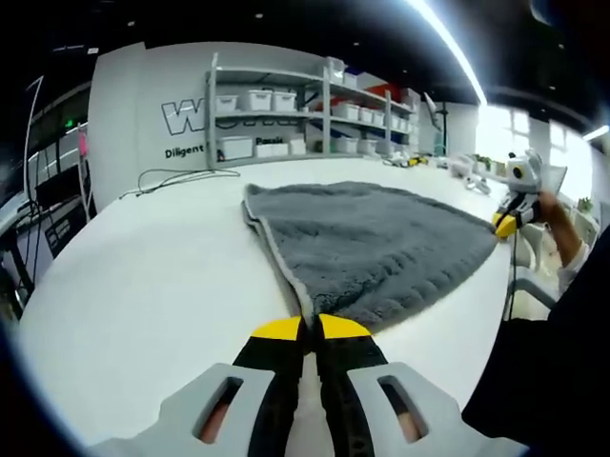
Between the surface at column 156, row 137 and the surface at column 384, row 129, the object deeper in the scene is the surface at column 384, row 129.
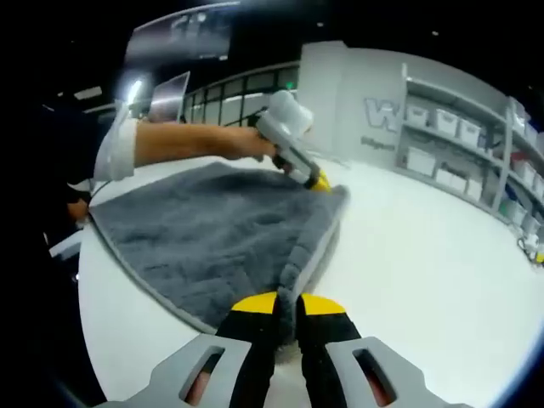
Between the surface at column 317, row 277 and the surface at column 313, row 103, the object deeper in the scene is the surface at column 313, row 103.
